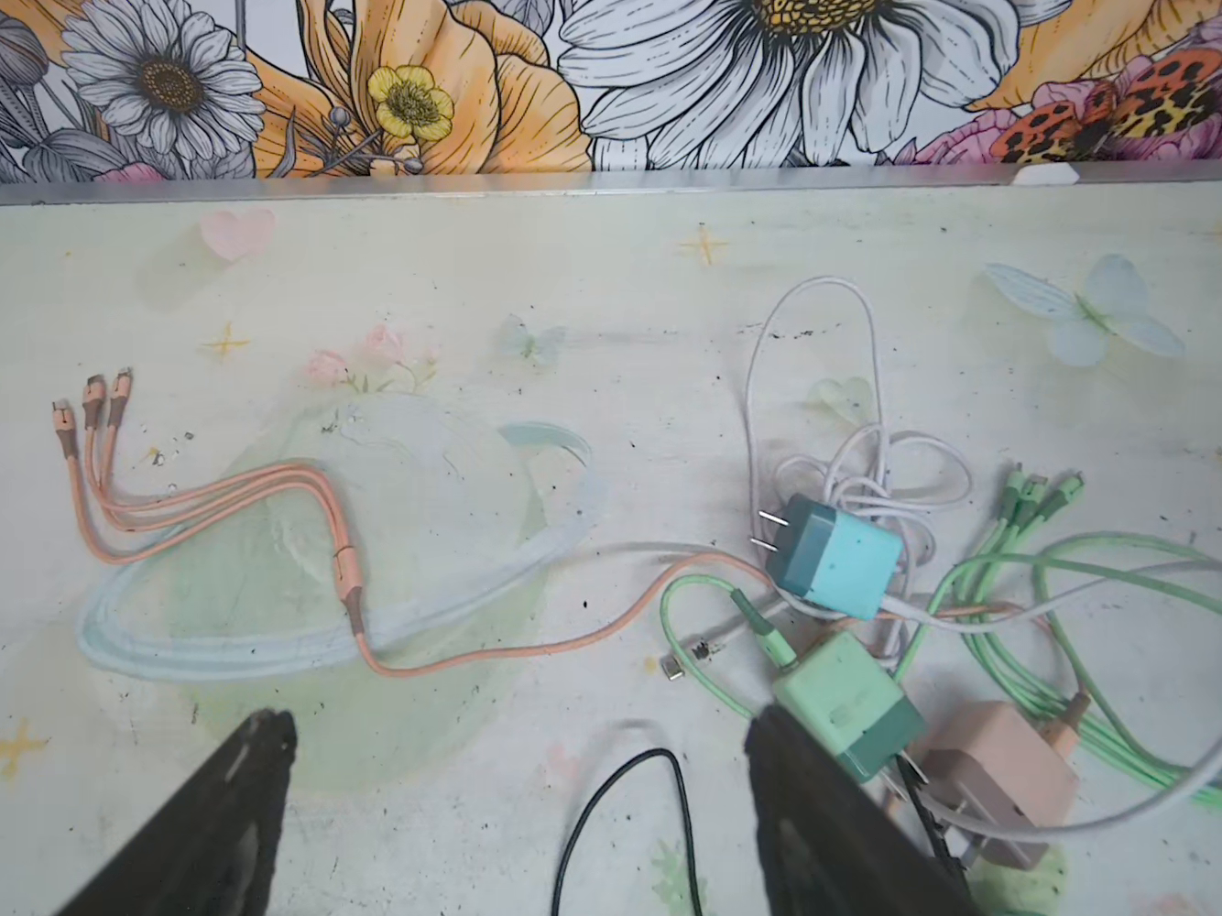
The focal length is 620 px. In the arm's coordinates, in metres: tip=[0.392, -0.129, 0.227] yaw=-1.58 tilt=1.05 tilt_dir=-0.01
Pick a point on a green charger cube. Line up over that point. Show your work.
Green charger cube: at (838, 709)
Going straight down, the gripper lands at: (514, 802)
Gap right in the picture ≈ 0.138 m
Gap up in the picture ≈ 0.029 m
Picture right, in the arm's axes = (cos(yaw), sin(yaw)) = (cos(-1.58), sin(-1.58)) = (-0.009, -1.000)
Picture up, in the arm's axes = (-sin(yaw), cos(yaw)) = (1.000, -0.009)
Move = gap right · picture right + gap up · picture up = 0.138 · (-0.009, -1.000) + 0.029 · (1.000, -0.009) = (0.028, -0.138) m
Goal = tip + move = (0.392, -0.129) + (0.028, -0.138) = (0.420, -0.267) m
Distance to move = √(0.028² + (-0.138)²) = 0.141 m
Lined up before the move (within 0.02 m)? 0.141 ≥ 0.02, so no
